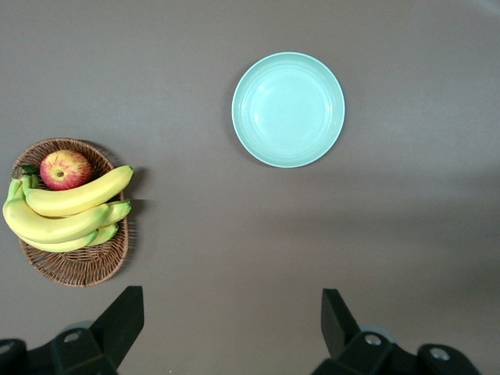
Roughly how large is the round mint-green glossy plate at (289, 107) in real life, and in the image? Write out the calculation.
Actual span ≈ 19.7 cm
Edge pixels: (288, 52), (288, 167)
Span in pixels = 167 − 52 = 115 px
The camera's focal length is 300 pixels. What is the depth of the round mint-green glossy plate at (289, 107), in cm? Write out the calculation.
Depth = focal length × actual span / span in pixels = 300 × 19.7 / 115 = 51.4 cm
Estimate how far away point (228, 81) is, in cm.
54.4
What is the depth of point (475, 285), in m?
0.61
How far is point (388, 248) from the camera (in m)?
0.60
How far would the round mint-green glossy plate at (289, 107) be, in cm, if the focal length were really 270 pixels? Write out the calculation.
Depth = focal length × actual span / span in pixels = 270 × 19.7 / 115 = 46.3 cm
